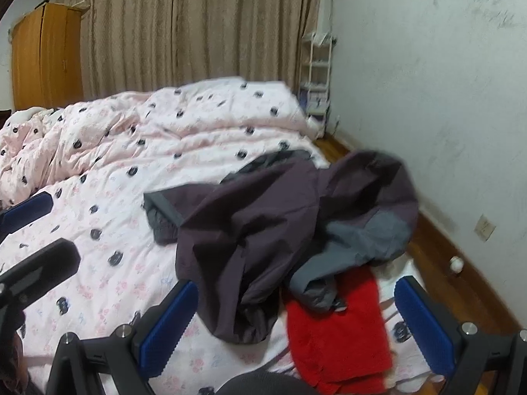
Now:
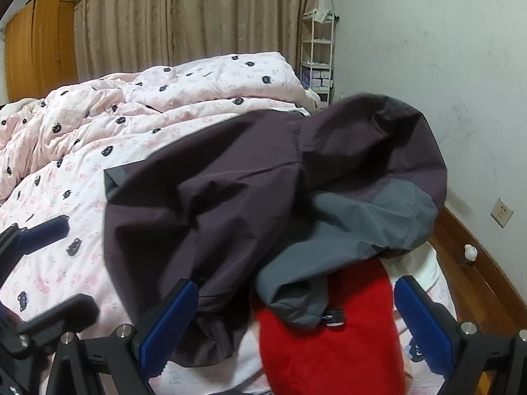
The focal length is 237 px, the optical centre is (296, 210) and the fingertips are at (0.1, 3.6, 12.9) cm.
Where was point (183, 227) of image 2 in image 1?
[233, 244]
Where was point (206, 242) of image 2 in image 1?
[255, 255]
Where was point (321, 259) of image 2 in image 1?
[333, 264]
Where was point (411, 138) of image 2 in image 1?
[393, 179]
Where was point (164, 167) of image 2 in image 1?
[221, 203]
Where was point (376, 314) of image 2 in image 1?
[368, 303]
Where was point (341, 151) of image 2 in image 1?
[344, 193]
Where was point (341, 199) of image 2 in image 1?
[343, 226]
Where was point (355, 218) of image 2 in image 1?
[353, 239]
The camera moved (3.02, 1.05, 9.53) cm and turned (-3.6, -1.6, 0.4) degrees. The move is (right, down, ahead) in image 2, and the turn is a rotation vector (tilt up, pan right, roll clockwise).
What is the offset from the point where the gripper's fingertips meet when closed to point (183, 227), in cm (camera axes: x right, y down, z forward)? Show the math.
In image 1: (233, 244)
Lens distortion: too large to triangulate
Estimated depth ≈ 19.3 cm
Right of the camera ≈ -10.0 cm
Down from the camera ≈ 1.6 cm
Offset = (right, down, depth) - fingertips = (-10.0, 1.6, 19.3) - (0.1, 3.6, 12.9) = (-10.1, -2.0, 6.4) cm
Would closing now pinch that exact spot? no
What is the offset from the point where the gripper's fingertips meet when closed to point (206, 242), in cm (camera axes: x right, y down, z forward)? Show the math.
In image 1: (255, 255)
Lens distortion: too large to triangulate
Estimated depth ≈ 17.5 cm
Right of the camera ≈ -7.1 cm
Down from the camera ≈ 2.5 cm
Offset = (right, down, depth) - fingertips = (-7.1, 2.5, 17.5) - (0.1, 3.6, 12.9) = (-7.2, -1.1, 4.6) cm
Would closing now pinch that exact spot? no
